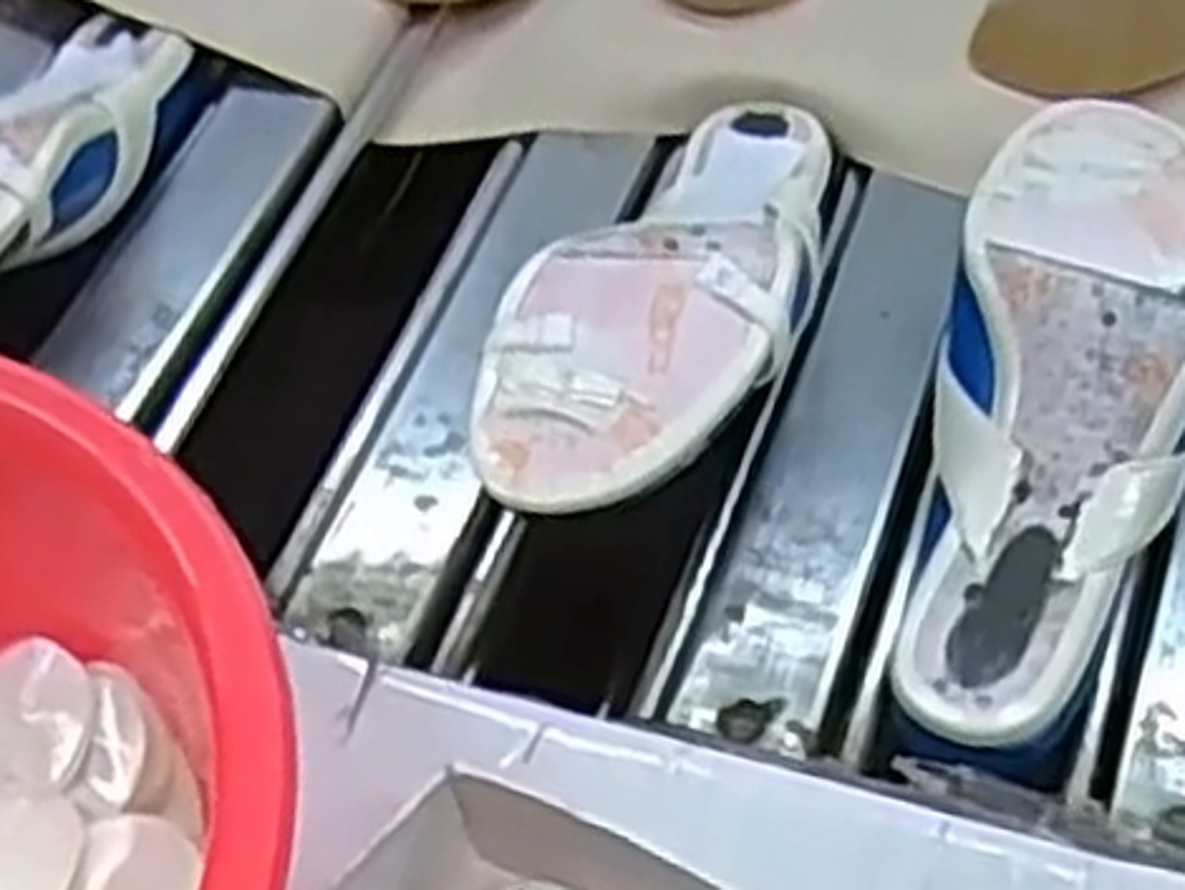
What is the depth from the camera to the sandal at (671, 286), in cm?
60.3
